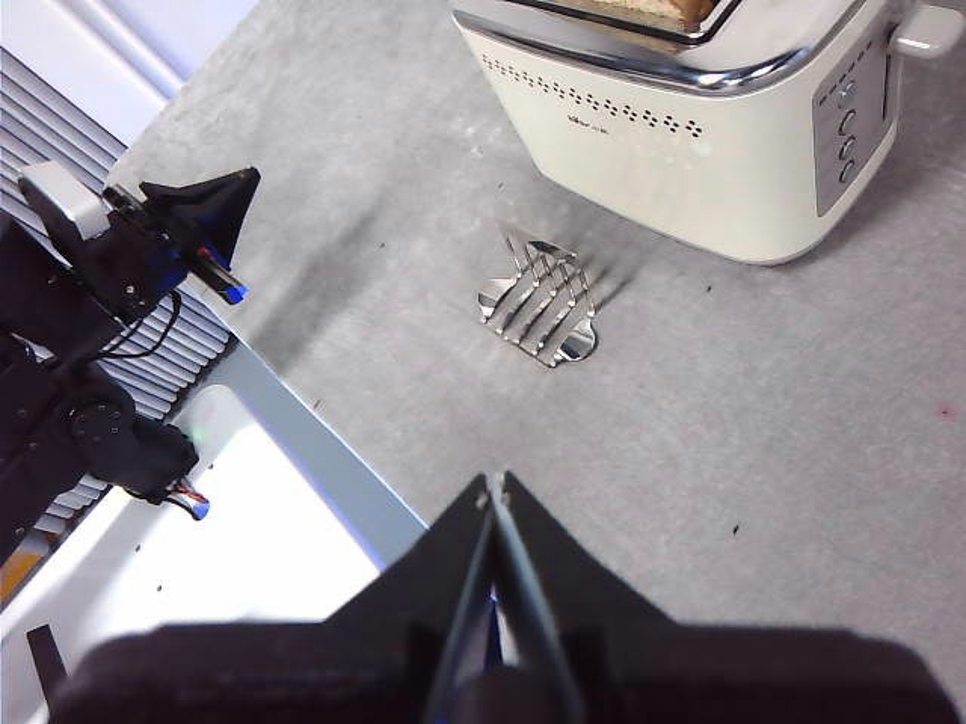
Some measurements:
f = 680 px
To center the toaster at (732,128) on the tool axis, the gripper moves 5 inches right and 2 inches up.
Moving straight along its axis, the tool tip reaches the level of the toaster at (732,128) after 10 inches.
